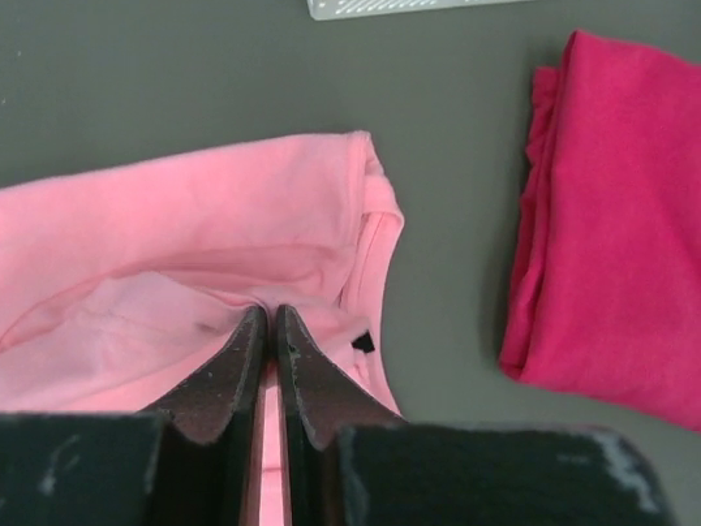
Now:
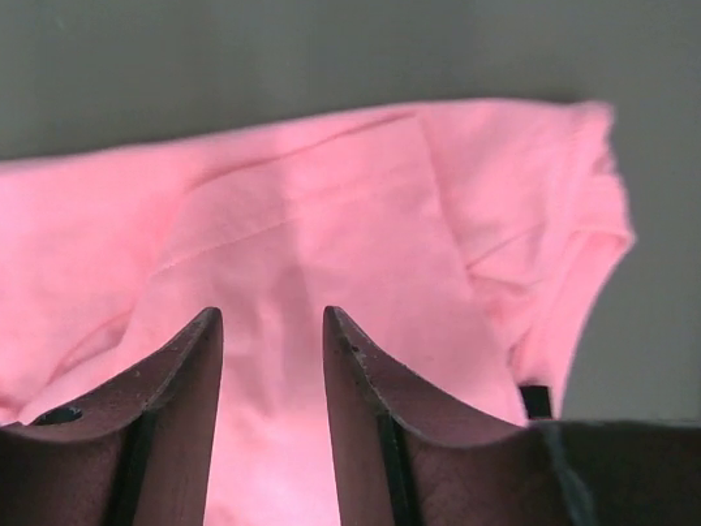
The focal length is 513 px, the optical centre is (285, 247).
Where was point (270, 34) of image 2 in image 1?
[149, 104]
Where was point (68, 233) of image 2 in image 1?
[7, 242]
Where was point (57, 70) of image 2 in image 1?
[0, 133]
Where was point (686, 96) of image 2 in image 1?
[417, 129]
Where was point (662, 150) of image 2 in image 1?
[410, 162]
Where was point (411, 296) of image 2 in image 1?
[257, 264]
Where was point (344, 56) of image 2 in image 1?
[199, 115]
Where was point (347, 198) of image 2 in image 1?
[206, 202]
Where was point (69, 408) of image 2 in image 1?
on the gripper
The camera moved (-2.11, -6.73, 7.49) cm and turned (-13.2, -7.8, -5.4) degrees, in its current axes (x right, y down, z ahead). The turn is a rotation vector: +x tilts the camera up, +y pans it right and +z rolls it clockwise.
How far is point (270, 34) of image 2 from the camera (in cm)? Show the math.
Same point in image 1: (149, 104)
Lens distortion: small
Corrected for the turn = (149, 104) rotated by (13.2, 7.8, 5.4) degrees = (233, -39)
Disparity in y = -39 − 34 = -73 px
Pixels from centre = -39 − 247 = -286 px
Depth = (focal length × move down − pixels from centre × move ahead) / disparity = (513 × (-6.73) − (-286) × 7.49) / (-73) = (-3452.49 − (-2142.14)) / (-73) = -1310.35 / (-73) = 17.9 cm
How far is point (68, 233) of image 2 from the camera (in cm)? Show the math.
Same point in image 1: (7, 242)
Lens distortion: small
Corrected for the turn = (7, 242) rotated by (13.2, 7.8, 5.4) degrees = (91, 103)
Disparity in y = 103 − 233 = -130 px
Pixels from centre = 103 − 247 = -144 px
Depth = (focal length × move down − pixels from centre × move ahead) / disparity = (513 × (-6.73) − (-144) × 7.49) / (-130) = (-3452.49 − (-1078.56)) / (-130) = -2373.93 / (-130) = 18.3 cm
